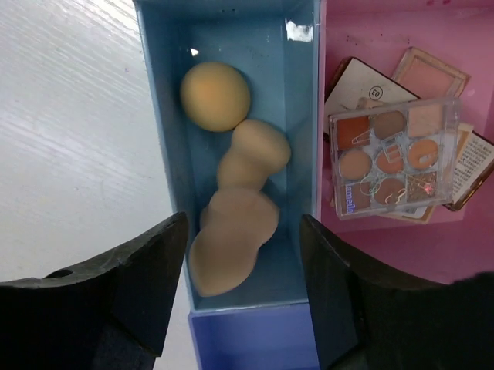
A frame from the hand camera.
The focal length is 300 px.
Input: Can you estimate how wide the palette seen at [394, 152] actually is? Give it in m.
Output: 0.073 m
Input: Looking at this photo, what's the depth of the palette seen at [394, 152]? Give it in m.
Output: 0.174 m
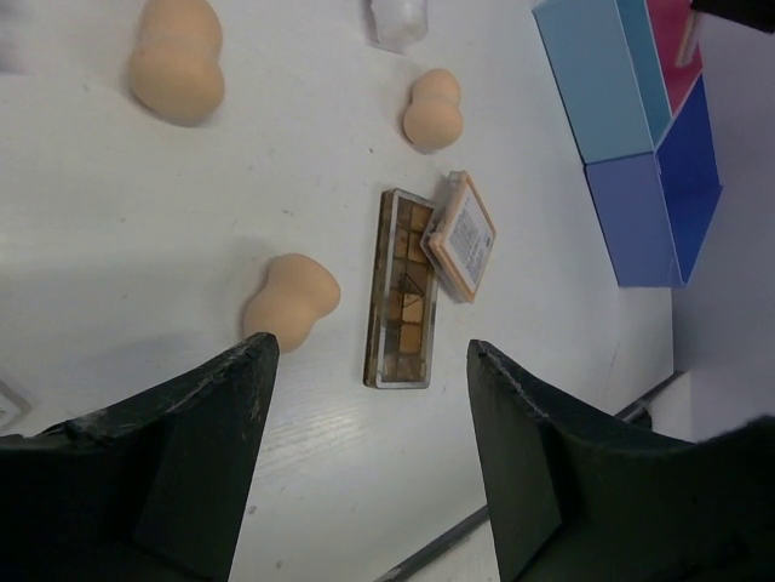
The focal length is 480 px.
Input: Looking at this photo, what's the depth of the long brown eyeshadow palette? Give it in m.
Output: 0.318 m
